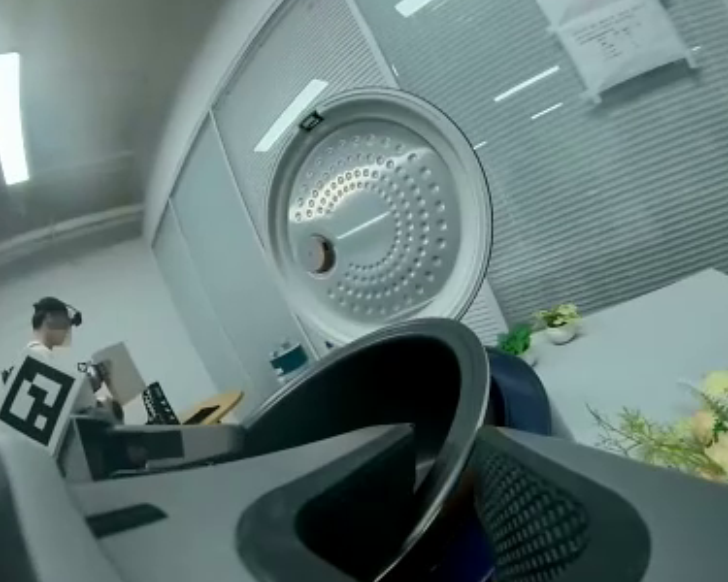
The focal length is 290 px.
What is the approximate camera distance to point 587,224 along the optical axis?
2.216 feet

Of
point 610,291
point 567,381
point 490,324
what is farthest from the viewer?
point 490,324

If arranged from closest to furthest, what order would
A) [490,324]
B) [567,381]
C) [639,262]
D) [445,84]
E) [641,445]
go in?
[641,445] → [567,381] → [639,262] → [445,84] → [490,324]

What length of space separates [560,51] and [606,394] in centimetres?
88.8

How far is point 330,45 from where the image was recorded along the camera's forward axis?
99.1cm

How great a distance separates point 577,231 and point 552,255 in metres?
0.108

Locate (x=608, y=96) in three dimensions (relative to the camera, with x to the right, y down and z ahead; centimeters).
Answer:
(62.7, -54.3, 51.6)

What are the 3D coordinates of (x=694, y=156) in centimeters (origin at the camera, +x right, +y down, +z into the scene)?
(84.7, -37.0, 41.7)

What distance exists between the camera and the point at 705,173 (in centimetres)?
40.8

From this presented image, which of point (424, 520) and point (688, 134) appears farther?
point (688, 134)

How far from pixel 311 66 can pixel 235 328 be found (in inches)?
72.81

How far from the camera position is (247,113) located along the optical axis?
1424 millimetres

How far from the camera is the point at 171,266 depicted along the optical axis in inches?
110.28

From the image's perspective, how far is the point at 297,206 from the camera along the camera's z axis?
33.9 cm

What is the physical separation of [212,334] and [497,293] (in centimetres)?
254.7

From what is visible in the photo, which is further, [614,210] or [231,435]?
[614,210]

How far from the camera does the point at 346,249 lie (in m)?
0.317

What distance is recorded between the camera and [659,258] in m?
0.564

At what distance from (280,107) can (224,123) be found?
1.805 ft

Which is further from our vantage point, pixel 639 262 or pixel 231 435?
pixel 639 262

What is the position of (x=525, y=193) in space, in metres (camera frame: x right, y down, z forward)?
(0.474, -0.301, 0.762)

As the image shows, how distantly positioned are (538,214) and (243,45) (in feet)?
5.479

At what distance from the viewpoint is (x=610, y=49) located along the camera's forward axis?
17.81 inches
